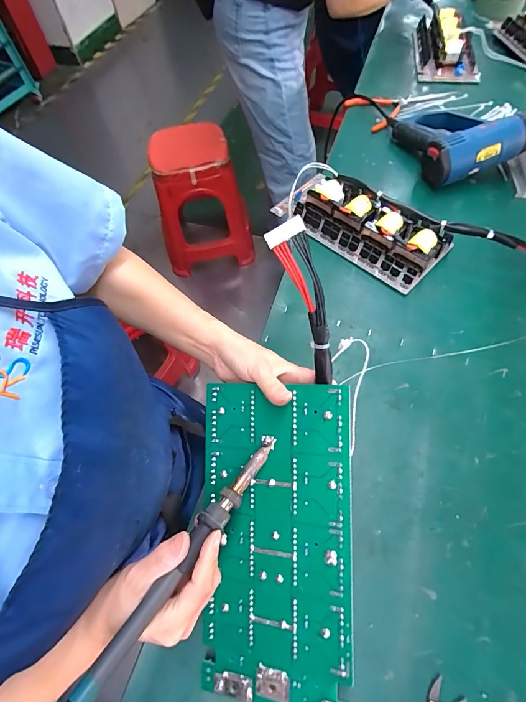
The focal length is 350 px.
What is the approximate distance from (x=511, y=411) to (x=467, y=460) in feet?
0.305

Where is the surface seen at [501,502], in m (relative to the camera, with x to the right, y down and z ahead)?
(0.270, 0.172, 0.398)

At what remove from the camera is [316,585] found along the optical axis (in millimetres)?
304

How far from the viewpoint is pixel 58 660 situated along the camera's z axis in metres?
0.246

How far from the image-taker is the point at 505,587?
0.359 metres

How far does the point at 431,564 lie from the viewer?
1.224ft

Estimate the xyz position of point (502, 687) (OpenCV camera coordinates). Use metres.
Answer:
(0.220, 0.309, 0.322)

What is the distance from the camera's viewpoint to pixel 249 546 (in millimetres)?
327

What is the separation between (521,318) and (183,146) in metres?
1.142

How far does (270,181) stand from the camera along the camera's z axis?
1.169 metres

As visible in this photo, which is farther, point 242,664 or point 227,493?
point 242,664

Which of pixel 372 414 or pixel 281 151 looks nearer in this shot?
pixel 372 414

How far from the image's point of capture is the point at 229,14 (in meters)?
0.833

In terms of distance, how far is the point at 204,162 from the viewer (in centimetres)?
116.8

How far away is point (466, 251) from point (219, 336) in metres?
0.468

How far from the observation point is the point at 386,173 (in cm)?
69.8

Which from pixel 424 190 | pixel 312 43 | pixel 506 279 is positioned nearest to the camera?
pixel 506 279

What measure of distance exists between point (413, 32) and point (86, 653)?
4.471ft

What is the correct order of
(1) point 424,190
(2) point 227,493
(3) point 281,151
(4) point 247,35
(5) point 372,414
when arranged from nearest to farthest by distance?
(2) point 227,493, (5) point 372,414, (1) point 424,190, (4) point 247,35, (3) point 281,151

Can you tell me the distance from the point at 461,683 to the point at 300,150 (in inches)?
45.90

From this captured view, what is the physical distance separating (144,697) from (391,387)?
16.65 inches

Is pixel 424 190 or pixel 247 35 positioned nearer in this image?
pixel 424 190

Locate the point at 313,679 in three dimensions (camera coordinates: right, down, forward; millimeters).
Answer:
(43, 281, 300)
